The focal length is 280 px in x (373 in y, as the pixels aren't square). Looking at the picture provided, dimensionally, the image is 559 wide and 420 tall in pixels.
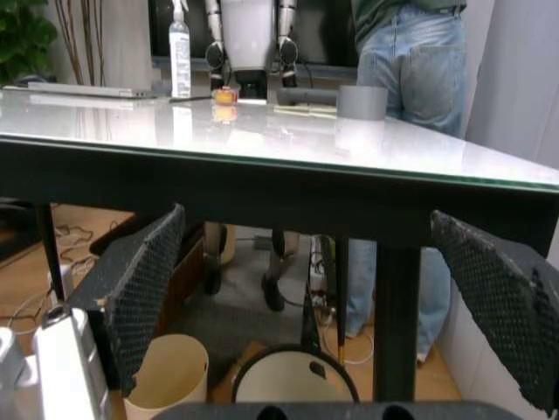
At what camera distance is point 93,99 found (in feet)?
2.262

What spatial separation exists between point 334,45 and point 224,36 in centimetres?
146.9

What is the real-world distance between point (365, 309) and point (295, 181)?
1.182 meters

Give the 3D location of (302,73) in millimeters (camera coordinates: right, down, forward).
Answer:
(198, -846, 2333)

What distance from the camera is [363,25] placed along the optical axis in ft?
3.546

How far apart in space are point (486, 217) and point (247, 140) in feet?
0.664

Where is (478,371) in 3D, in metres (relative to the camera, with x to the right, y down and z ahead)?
(0.728, 0.441, 1.021)

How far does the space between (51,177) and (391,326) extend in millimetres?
344

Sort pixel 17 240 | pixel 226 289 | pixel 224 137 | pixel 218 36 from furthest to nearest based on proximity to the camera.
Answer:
pixel 17 240
pixel 226 289
pixel 218 36
pixel 224 137

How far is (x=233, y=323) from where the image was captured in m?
1.172

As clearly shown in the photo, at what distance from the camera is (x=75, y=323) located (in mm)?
66

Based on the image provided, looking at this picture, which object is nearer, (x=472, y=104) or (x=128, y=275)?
(x=128, y=275)

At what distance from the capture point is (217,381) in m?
0.935

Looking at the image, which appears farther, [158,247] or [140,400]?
[140,400]

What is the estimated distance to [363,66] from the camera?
107.1 centimetres

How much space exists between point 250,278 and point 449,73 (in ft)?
3.508

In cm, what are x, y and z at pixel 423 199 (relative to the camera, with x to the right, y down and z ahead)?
(10.4, -0.5, 20.4)

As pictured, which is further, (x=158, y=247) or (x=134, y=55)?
(x=134, y=55)

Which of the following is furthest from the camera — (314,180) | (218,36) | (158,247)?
(218,36)

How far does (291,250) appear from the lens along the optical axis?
1093mm

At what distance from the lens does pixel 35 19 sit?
230.8 centimetres

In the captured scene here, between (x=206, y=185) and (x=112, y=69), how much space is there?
10.024 feet

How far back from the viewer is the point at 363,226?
21.7cm
